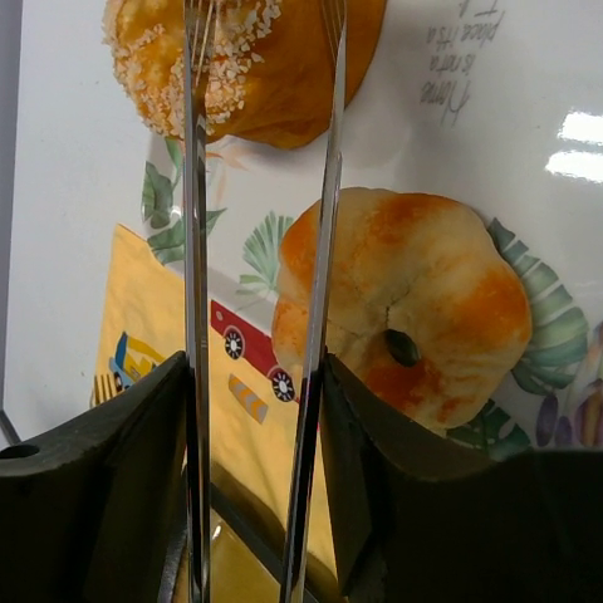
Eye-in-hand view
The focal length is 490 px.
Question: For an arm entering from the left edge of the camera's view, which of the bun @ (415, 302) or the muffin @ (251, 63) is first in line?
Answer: the muffin

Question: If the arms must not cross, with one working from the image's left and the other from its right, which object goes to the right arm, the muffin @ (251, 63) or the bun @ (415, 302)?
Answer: the bun

